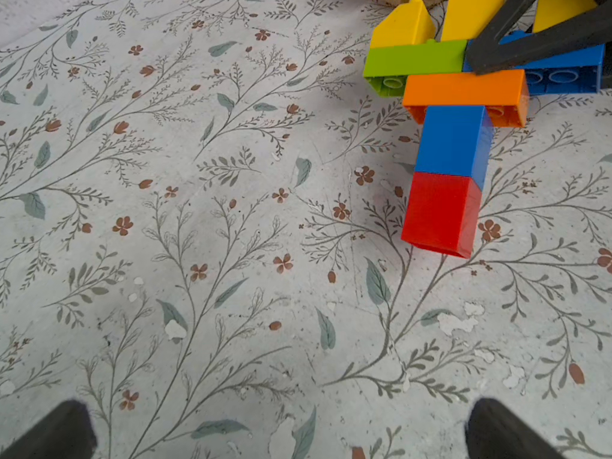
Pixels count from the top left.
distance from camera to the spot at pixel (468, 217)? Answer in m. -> Its depth is about 0.222 m.
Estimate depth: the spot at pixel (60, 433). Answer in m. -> 0.085 m, roughly.
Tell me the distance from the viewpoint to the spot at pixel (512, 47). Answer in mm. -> It's roughly 209 mm from the lens.
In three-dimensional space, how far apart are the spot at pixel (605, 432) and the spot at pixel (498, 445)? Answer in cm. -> Around 19.0 cm.
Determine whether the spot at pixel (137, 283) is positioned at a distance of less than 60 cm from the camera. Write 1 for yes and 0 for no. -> 1
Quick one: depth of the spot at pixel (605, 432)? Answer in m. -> 0.226 m.
